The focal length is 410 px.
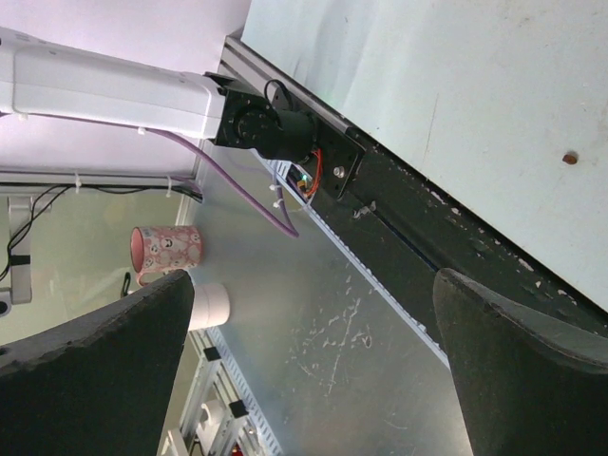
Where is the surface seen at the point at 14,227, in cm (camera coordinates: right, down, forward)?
(-48.2, -0.1, 68.7)

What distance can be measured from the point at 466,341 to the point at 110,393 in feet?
0.30

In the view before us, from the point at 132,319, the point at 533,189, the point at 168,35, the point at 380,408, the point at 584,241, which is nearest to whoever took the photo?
the point at 132,319

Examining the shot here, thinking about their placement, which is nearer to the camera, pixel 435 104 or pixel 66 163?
pixel 435 104

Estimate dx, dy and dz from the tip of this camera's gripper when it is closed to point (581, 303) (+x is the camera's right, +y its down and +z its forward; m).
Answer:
(0.205, 0.038, 0.149)

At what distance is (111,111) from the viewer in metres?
0.37

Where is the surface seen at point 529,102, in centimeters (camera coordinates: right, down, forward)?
(18.2, -10.1, 32.3)

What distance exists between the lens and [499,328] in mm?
95

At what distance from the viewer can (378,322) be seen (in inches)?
17.90

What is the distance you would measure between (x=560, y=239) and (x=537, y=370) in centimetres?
27.7

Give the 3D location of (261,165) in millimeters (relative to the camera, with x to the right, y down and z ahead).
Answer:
(-65, -97, 638)

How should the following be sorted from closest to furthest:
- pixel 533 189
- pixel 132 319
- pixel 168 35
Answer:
pixel 132 319 < pixel 533 189 < pixel 168 35

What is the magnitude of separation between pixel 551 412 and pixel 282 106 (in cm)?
53.9

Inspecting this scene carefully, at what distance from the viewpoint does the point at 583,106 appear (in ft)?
0.96

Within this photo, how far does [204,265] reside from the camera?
815 mm

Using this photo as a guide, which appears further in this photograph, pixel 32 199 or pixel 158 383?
pixel 32 199

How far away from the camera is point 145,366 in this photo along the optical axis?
11.0 centimetres

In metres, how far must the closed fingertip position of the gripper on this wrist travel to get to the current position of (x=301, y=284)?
0.42

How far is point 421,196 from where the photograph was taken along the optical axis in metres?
0.41

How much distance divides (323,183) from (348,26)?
190 mm

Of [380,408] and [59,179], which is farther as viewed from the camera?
[59,179]

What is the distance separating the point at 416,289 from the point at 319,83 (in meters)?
0.29

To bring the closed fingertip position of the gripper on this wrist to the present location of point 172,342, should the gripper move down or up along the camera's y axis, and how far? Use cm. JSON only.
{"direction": "down", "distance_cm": 1.8}

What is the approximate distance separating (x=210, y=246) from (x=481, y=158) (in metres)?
0.56

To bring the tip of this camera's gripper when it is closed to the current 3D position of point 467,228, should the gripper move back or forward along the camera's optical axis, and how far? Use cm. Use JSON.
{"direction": "forward", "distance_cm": 21.8}

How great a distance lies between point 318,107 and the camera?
1.721 feet

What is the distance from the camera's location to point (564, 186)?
30.4 cm
